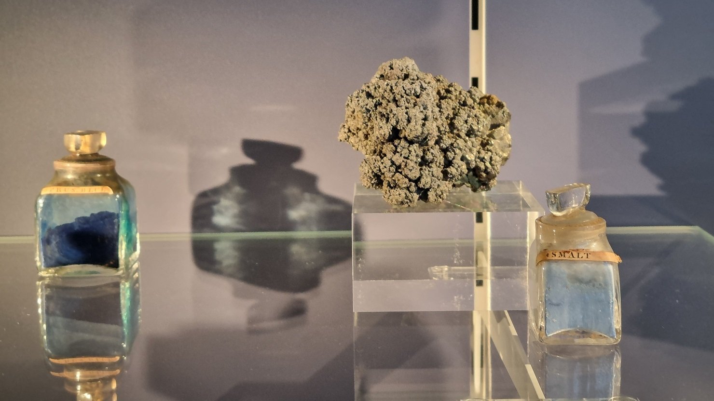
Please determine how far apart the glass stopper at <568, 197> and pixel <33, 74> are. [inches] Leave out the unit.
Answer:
26.0
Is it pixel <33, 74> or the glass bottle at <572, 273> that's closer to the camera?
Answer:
glass bottle at <572, 273>
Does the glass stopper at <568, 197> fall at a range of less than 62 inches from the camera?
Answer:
yes
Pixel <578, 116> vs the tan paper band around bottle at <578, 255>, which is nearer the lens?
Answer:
tan paper band around bottle at <578, 255>
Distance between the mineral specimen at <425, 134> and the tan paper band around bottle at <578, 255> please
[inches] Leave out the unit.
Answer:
7.7
